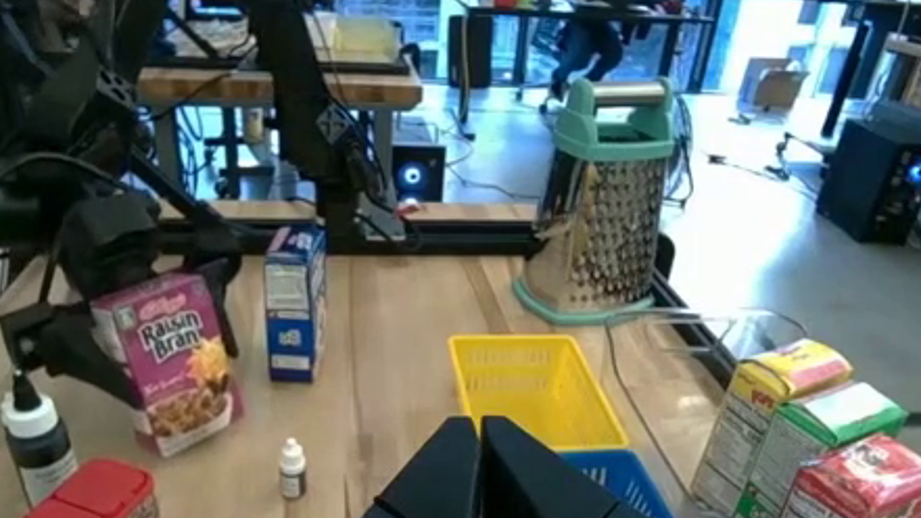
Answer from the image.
Prompt: Which one's further back, the yellow tray or the pink Raisin Bran carton seen at (x=159, y=331)?
Response: The yellow tray

Prompt: Before I do anything, I need to know how wide the pink Raisin Bran carton seen at (x=159, y=331) is. Round it.
Response: 0.07 m

Prompt: longest dimension the pink Raisin Bran carton seen at (x=159, y=331)
Round it.
Response: 0.13 m

Prompt: depth of the box seen at (x=863, y=496)
Round it.
Response: 0.34 m

Prompt: How much distance lies between the pink Raisin Bran carton seen at (x=159, y=331) and the box seen at (x=863, y=496), point to point? Round it.
Response: 0.45 m

